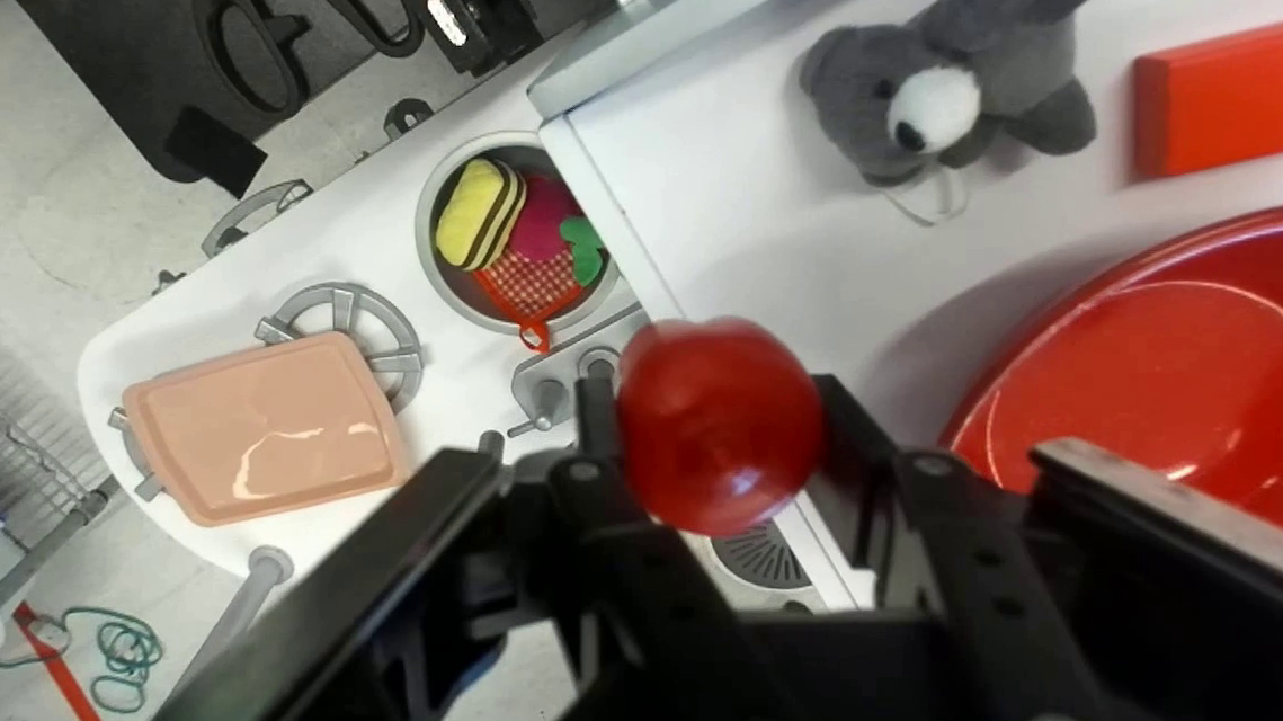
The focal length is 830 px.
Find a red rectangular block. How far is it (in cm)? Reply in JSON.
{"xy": [1213, 85], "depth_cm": 19.5}
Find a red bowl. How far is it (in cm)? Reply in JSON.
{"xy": [1142, 370], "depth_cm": 23.7}
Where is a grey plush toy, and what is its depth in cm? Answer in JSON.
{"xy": [953, 77], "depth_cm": 17.5}
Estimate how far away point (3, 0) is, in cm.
105.4
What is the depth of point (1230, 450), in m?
0.245
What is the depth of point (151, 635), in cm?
150.2
